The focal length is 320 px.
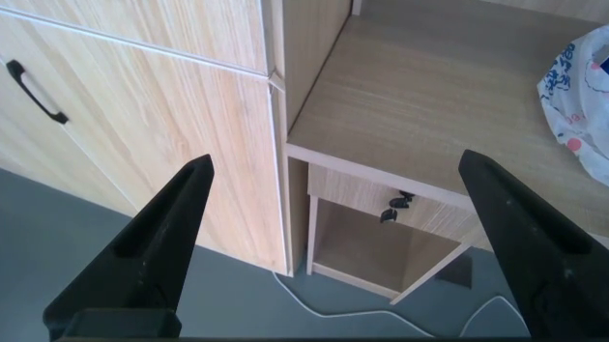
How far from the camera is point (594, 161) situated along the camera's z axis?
0.383m

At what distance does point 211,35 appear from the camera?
11.70 inches

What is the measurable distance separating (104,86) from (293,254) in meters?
0.517

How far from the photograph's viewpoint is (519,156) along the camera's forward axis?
1.339 feet

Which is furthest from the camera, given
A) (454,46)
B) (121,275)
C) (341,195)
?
(454,46)

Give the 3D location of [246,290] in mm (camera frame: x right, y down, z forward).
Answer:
(-168, 352, 942)

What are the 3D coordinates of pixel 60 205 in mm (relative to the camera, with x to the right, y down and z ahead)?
(-823, 116, 1082)

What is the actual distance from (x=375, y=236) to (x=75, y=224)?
957 millimetres

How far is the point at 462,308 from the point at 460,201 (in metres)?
0.736

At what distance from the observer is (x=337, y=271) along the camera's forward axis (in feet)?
2.843

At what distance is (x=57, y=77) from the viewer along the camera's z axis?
444mm

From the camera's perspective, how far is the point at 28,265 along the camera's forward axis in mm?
965

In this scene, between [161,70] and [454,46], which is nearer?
[161,70]

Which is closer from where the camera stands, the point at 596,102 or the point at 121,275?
the point at 121,275

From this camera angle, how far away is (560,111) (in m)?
0.423

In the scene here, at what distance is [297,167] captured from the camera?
19.54 inches

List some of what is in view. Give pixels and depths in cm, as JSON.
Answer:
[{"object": "cabinet door", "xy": [141, 123], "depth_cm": 46.8}]

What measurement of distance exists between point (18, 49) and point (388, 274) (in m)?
0.860
